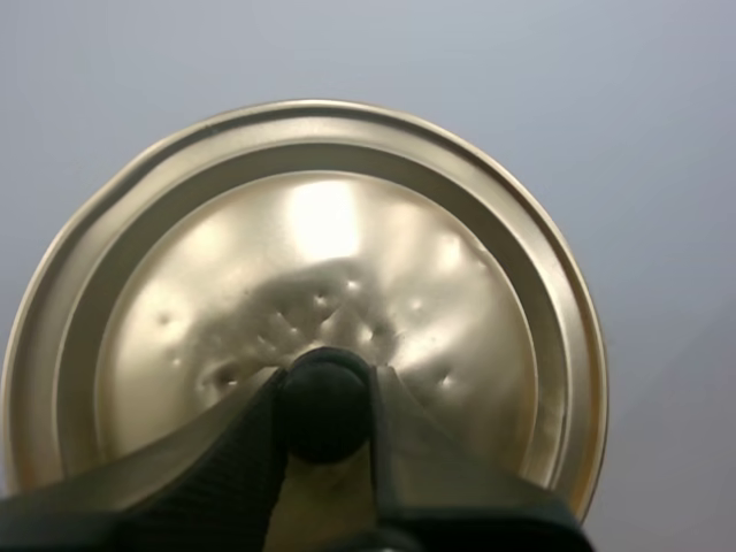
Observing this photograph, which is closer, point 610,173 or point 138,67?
point 138,67

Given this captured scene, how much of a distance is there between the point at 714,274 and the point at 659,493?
0.719 ft

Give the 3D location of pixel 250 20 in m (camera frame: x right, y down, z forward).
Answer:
(-0.080, -0.162, 0.282)

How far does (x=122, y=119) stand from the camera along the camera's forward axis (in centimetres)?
27.4

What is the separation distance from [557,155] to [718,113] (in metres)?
0.15

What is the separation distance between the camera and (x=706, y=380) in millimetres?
410

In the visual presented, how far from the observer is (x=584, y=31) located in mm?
325

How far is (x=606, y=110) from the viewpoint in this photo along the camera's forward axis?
0.34m

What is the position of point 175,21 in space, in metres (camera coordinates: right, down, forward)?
(-0.124, -0.156, 0.273)

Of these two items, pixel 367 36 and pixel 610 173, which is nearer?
pixel 367 36

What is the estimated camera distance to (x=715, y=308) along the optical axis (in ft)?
1.29

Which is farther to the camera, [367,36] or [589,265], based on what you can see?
[589,265]

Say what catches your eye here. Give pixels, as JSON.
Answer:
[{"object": "gold lid", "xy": [309, 299]}]

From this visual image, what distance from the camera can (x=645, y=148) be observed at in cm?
34.9

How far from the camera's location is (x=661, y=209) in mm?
362

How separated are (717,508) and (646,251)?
0.976 feet

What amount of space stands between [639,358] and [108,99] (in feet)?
1.48

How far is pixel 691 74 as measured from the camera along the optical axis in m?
0.35
